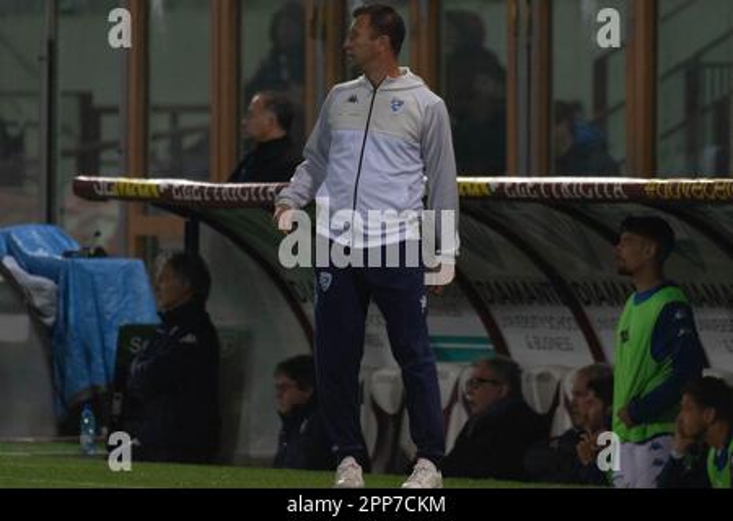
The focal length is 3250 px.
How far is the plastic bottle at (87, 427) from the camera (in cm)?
1808.6
